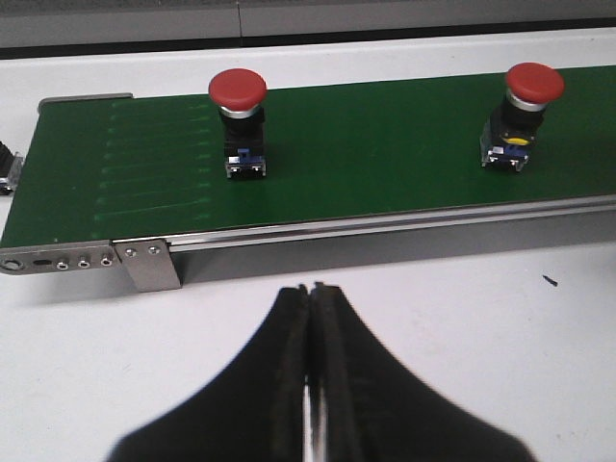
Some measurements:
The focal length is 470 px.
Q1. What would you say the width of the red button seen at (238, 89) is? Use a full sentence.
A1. Width-wise, the red button seen at (238, 89) comes in at 3.7 cm.

